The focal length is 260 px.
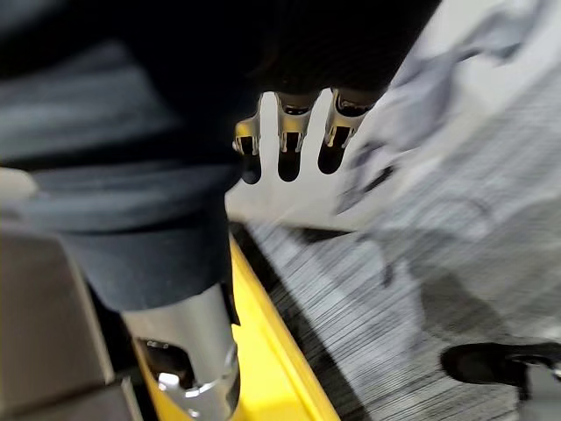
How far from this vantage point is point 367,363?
1.832 ft

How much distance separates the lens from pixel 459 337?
46.8 centimetres

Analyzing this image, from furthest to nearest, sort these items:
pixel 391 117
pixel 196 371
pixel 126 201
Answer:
pixel 391 117 > pixel 196 371 > pixel 126 201

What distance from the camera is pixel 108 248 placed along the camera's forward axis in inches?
2.20

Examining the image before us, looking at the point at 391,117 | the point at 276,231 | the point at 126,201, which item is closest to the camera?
the point at 126,201

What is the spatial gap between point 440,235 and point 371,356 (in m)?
0.285

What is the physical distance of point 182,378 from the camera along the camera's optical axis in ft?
0.248

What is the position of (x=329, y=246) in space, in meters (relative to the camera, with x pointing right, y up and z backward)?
(0.132, -0.058, -0.609)

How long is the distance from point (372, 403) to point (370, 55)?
67.1 centimetres

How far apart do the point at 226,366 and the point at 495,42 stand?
0.972ft

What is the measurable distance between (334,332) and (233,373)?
577 mm

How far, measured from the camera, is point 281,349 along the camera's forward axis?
449 mm

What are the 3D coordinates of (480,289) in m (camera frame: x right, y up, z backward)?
(0.353, -0.117, -0.446)

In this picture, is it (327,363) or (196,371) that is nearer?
(196,371)

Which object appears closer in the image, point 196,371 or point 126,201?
point 126,201

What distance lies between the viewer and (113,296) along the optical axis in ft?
0.202

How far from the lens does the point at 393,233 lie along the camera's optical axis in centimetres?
53.1

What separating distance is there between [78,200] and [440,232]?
55.6 cm

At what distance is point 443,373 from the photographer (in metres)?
0.484

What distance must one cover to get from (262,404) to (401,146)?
17.70 inches

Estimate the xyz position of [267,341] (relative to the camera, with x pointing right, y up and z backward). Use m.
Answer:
(-0.007, -0.207, -0.453)

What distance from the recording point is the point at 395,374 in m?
0.528
